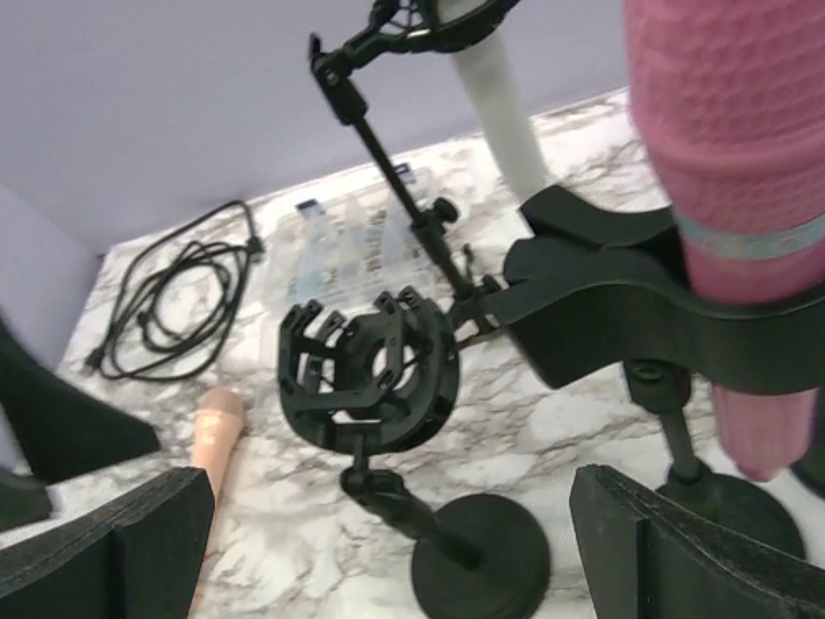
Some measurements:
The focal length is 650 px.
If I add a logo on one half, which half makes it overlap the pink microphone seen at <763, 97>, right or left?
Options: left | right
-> right
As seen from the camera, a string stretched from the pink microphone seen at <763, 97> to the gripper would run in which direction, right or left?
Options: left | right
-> left
